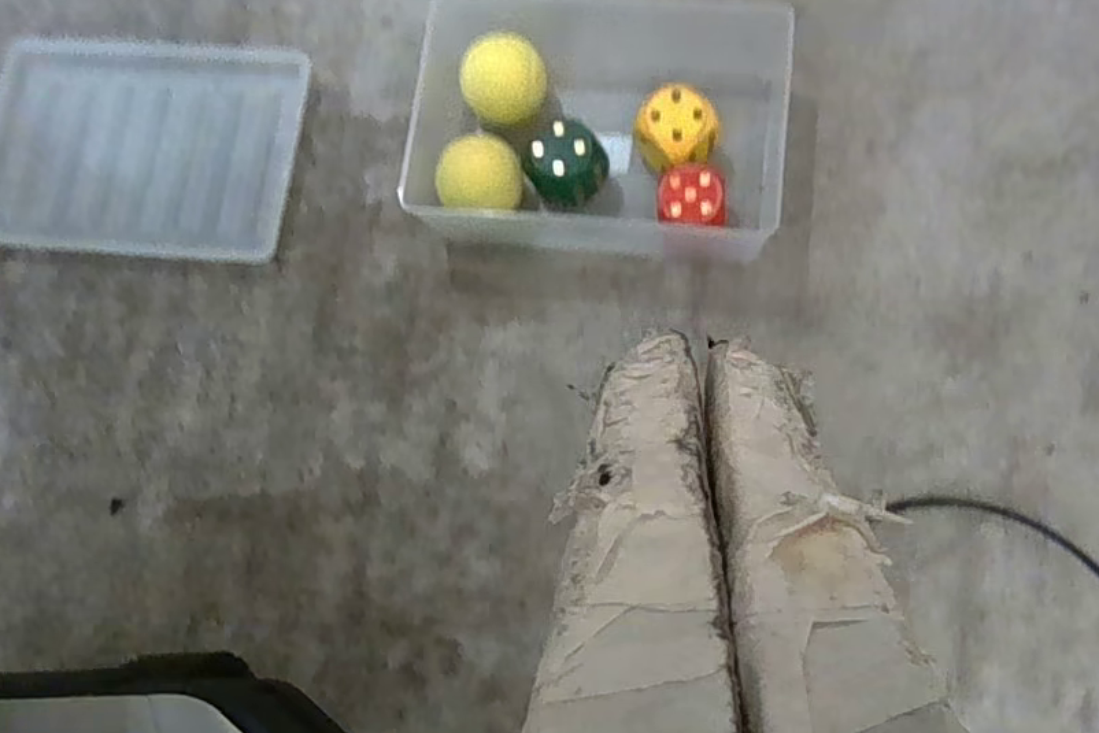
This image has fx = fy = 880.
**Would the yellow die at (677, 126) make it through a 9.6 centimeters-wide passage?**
Yes

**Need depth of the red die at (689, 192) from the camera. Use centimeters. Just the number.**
61.6

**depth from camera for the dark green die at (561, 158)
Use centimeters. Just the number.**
62.7

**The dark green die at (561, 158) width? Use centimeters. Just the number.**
5.6

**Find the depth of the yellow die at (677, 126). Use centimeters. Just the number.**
62.7

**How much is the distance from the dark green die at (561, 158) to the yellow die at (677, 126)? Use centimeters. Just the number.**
8.6

